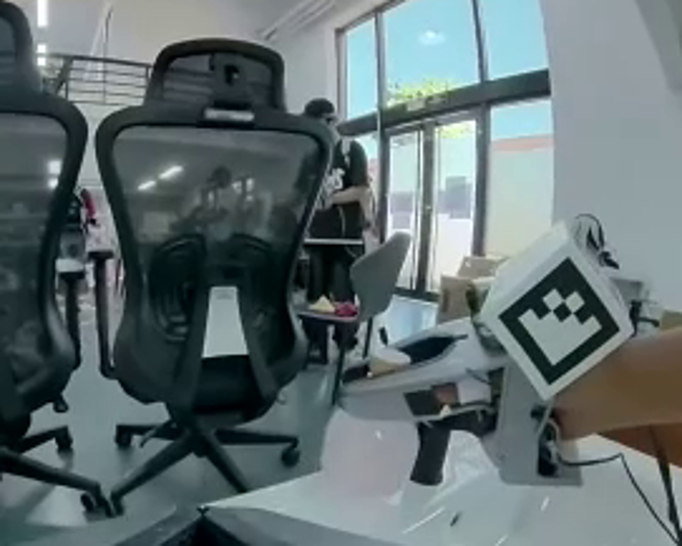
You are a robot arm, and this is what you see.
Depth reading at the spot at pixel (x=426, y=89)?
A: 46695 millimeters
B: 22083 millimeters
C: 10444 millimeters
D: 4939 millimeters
D
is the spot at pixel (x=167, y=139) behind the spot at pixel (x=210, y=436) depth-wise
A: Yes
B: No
B
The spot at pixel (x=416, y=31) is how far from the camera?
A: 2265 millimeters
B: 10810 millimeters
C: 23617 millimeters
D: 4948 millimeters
D
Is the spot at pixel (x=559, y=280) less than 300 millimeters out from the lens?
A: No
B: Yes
B
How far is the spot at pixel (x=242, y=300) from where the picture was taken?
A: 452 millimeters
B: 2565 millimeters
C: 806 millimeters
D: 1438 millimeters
C
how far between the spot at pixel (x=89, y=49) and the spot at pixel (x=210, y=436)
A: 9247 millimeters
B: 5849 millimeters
B
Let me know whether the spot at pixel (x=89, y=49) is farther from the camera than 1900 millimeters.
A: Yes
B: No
A
